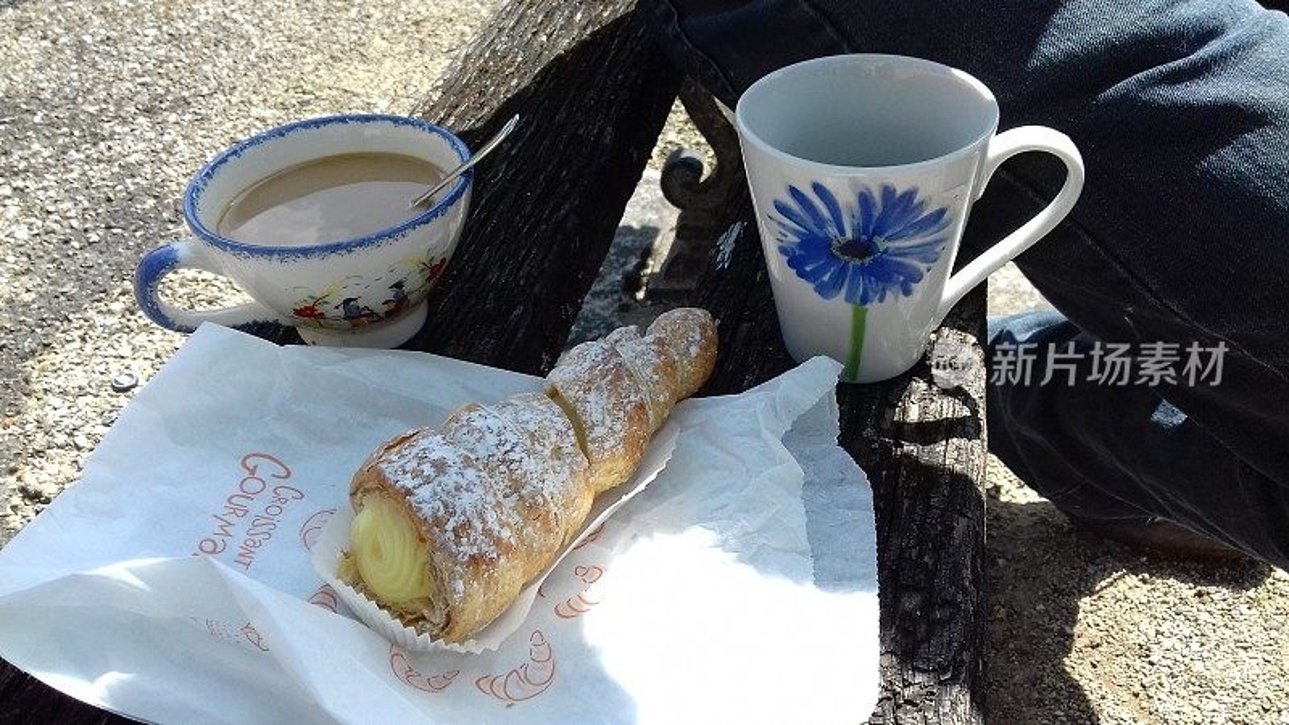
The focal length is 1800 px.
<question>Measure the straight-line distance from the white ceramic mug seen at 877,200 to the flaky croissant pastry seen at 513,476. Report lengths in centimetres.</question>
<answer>~15.9 centimetres</answer>
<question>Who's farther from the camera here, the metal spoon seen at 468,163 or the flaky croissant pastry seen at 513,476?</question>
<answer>the metal spoon</answer>
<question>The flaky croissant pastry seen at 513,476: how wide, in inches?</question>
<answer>~2.2 inches</answer>
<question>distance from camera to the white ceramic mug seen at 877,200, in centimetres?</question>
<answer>~62.6 centimetres</answer>
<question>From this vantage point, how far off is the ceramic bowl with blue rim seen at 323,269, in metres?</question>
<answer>~0.661 metres</answer>
